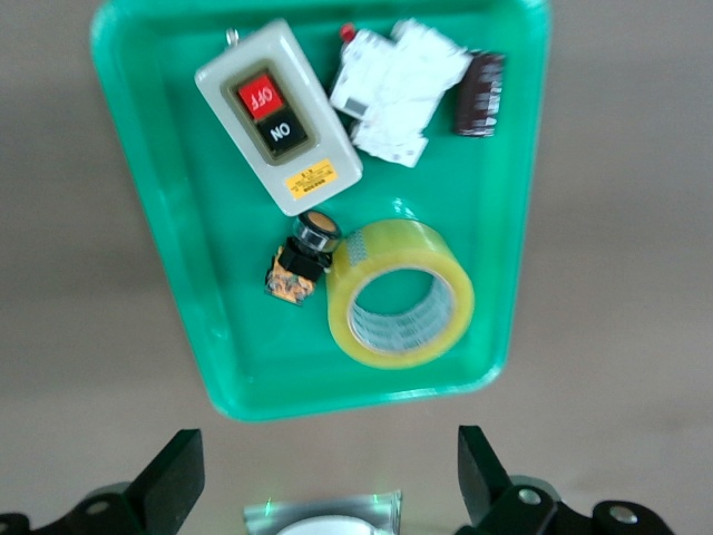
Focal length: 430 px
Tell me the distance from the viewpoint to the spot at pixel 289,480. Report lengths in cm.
Approx. 48.5 cm
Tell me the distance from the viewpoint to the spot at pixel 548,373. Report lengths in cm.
Approx. 44.6 cm
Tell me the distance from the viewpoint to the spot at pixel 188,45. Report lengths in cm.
Approx. 25.6 cm
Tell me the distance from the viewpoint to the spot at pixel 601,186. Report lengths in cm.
Approx. 34.3 cm
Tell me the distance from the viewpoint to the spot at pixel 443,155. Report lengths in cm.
Approx. 31.3 cm
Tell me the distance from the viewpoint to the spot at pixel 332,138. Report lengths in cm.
Approx. 25.2 cm
